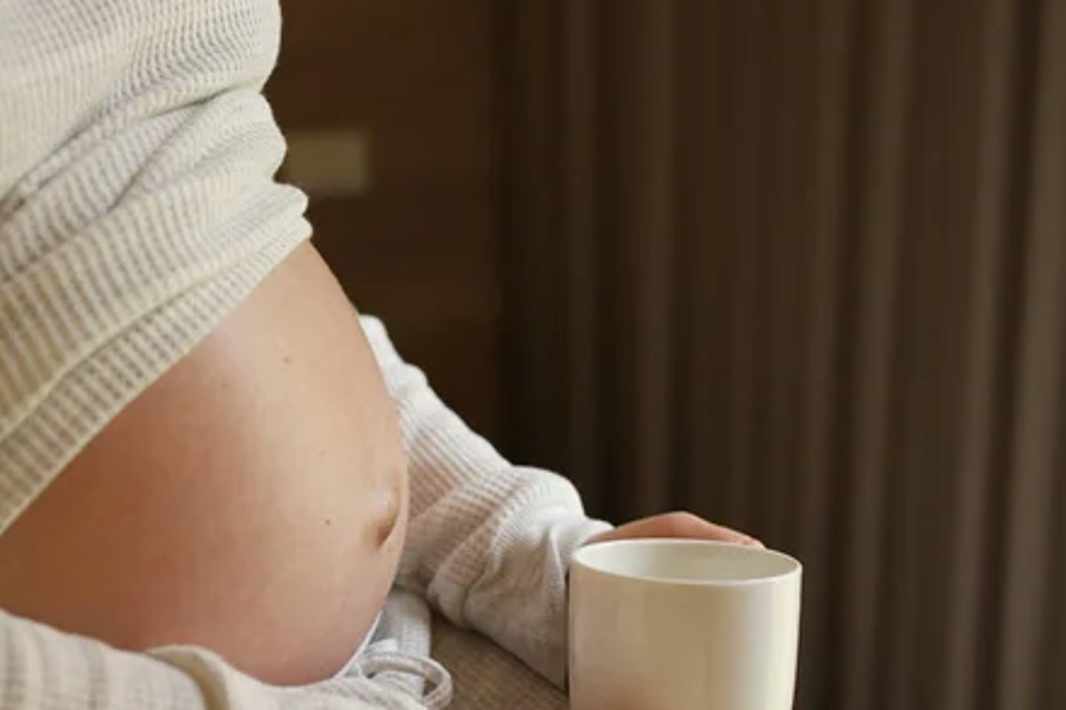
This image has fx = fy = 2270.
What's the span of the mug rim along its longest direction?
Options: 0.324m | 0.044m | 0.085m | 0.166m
0.085m
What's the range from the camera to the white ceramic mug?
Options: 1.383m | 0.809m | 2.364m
0.809m
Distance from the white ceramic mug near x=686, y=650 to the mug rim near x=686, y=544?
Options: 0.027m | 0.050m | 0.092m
0.092m
